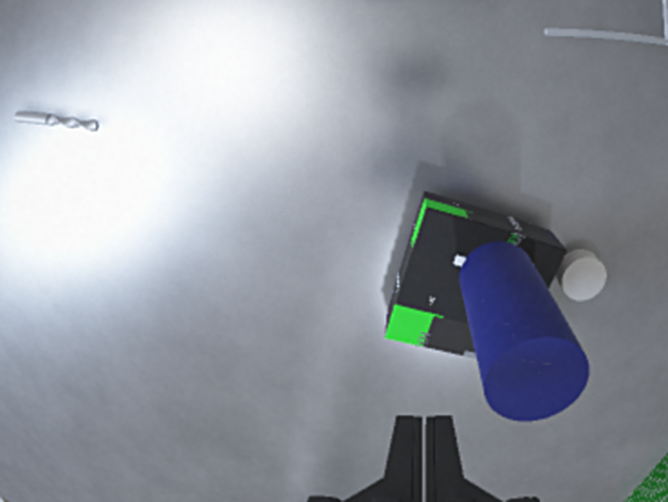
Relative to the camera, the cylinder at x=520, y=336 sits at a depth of 12.2 centimeters.
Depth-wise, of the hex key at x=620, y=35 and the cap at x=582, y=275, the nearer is the hex key.
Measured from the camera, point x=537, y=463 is 28.6 centimeters away.
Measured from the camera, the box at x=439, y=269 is 20.3 centimeters away.
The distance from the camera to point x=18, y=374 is 34.1 centimeters.
